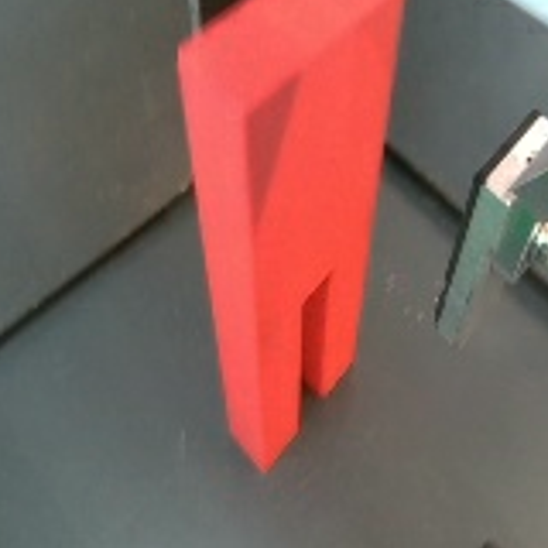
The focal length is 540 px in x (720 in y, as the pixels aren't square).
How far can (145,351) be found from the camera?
0.27m

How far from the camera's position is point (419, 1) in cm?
31.6

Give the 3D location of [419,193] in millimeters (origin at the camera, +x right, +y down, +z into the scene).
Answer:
(87, -36, 315)

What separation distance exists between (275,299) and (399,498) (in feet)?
0.34

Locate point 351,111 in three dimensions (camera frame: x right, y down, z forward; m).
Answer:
(0.022, -0.035, 0.153)

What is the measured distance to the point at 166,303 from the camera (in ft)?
0.92

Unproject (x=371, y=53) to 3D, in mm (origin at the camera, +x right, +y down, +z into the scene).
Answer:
(27, -46, 148)

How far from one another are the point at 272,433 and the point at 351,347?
0.169ft

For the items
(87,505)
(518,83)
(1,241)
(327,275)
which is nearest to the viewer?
(327,275)

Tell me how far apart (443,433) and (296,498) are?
7.2 cm

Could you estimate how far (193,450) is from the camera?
0.797 feet

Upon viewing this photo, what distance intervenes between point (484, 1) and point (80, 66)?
220 mm

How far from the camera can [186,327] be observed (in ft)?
0.90

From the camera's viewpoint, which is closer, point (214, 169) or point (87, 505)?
point (214, 169)

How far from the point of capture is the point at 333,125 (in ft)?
0.49

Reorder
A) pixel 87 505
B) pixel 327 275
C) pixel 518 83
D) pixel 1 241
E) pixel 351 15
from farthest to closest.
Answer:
1. pixel 518 83
2. pixel 1 241
3. pixel 87 505
4. pixel 327 275
5. pixel 351 15

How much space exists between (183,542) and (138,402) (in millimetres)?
56

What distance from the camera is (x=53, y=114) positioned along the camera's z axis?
27.3 centimetres

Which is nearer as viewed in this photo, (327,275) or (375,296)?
(327,275)

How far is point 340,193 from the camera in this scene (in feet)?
0.56

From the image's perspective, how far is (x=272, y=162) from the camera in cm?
13.6

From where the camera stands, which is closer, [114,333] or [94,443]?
[94,443]

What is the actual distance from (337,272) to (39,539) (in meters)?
0.15
